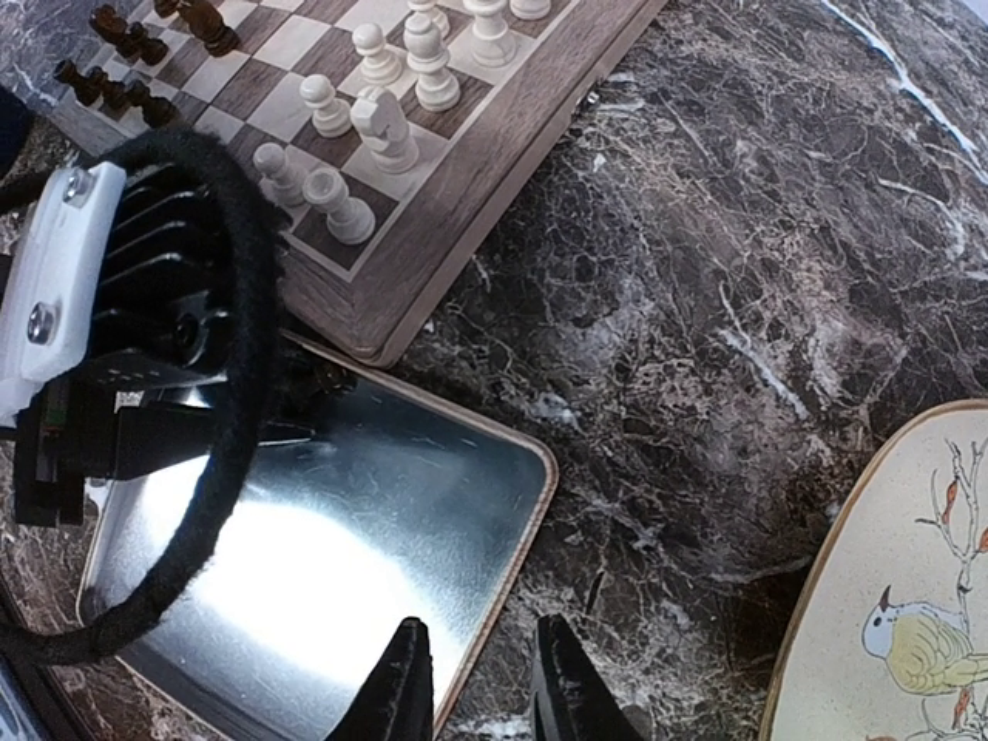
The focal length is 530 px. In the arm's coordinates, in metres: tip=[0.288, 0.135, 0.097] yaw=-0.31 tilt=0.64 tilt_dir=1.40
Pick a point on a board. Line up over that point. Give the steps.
Board: at (368, 294)
Where the gripper would land: (507, 566)
Gap right in the image ≈ -0.045 m
Gap up in the image ≈ 0.093 m
Image right, in the arm's axes = (cos(yaw), sin(yaw)) = (cos(-0.31), sin(-0.31)) = (0.952, -0.305)
Image up, in the arm's axes = (-sin(yaw), cos(yaw)) = (0.305, 0.952)
Move = gap right · image right + gap up · image up = -0.045 · (0.952, -0.305) + 0.093 · (0.305, 0.952) = (-0.014, 0.102) m
Goal = tip + move = (0.288, 0.135) + (-0.014, 0.102) = (0.274, 0.237) m
Distance to move = √((-0.014)² + 0.102²) = 0.103 m
Already lined up (within 0.02 m)? 0.103 ≥ 0.02, so no
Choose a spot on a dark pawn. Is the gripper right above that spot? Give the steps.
Dark pawn: at (67, 73)
Where the gripper would land: (507, 566)
Gap right in the image ≈ -0.231 m
Gap up in the image ≈ 0.233 m
Image right, in the arm's axes = (cos(yaw), sin(yaw)) = (cos(-0.31), sin(-0.31)) = (0.952, -0.305)
Image up, in the arm's axes = (-sin(yaw), cos(yaw)) = (0.305, 0.952)
Move = gap right · image right + gap up · image up = -0.231 · (0.952, -0.305) + 0.233 · (0.305, 0.952) = (-0.149, 0.292) m
Goal = tip + move = (0.288, 0.135) + (-0.149, 0.292) = (0.139, 0.427) m
Distance to move = √((-0.149)² + 0.292²) = 0.328 m
Lined up (within 0.02 m)? 0.328 ≥ 0.02, so no
